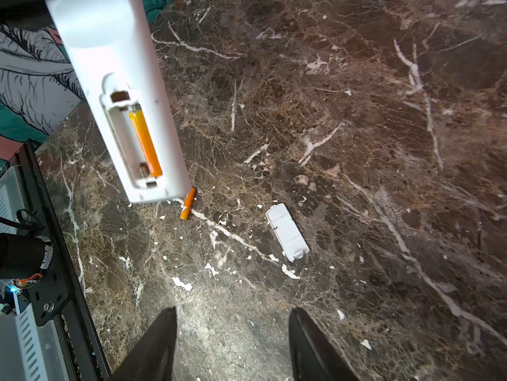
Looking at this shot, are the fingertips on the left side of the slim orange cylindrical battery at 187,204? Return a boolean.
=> false
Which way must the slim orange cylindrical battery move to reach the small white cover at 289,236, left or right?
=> right
